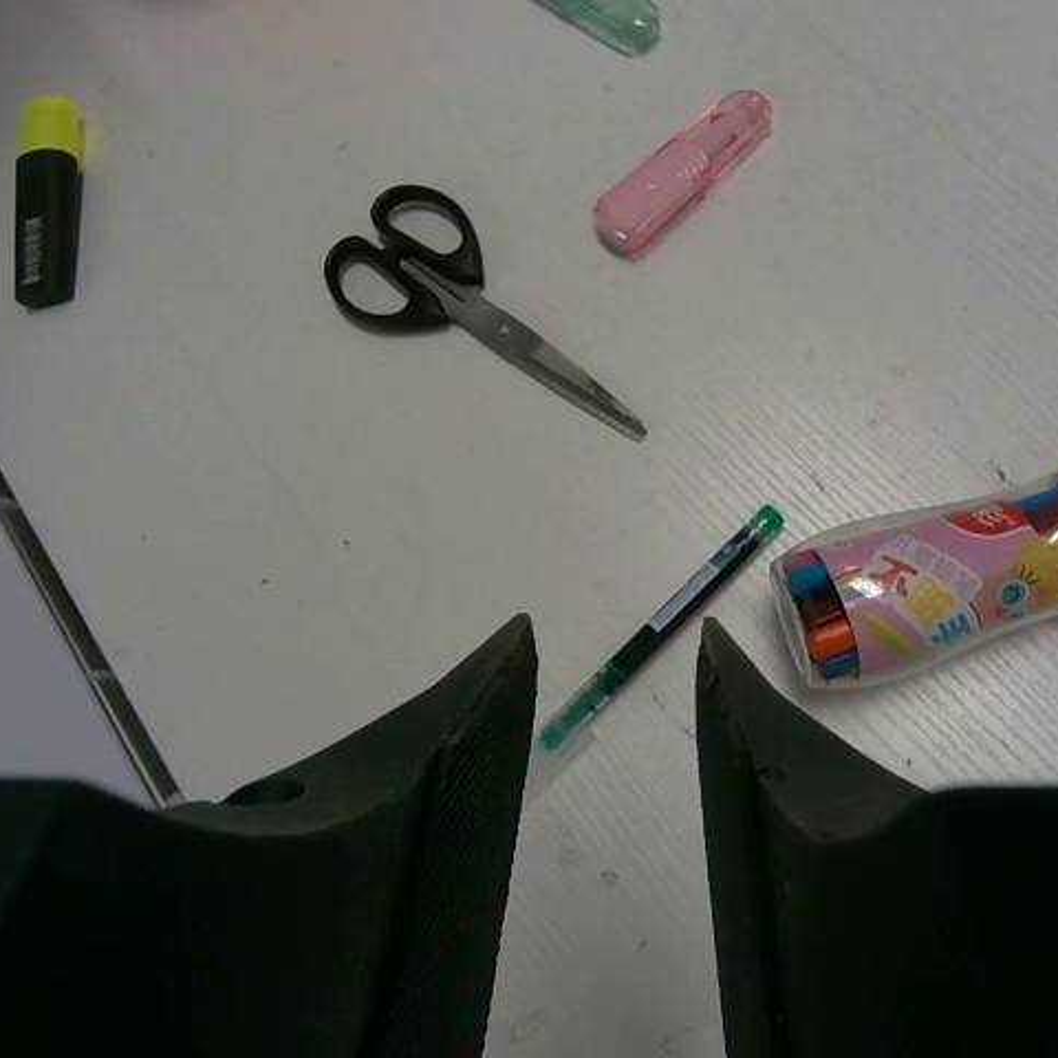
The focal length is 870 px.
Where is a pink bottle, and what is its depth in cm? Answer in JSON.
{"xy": [684, 173], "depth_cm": 34.2}
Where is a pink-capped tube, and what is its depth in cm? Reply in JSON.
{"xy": [999, 574], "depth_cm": 24.8}
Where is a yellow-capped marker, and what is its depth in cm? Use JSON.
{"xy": [42, 199], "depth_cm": 39.0}
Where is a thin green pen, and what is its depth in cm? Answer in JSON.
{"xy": [662, 622], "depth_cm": 29.6}
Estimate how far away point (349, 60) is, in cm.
40.3
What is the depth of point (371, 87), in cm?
39.6
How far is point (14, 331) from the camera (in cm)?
39.0
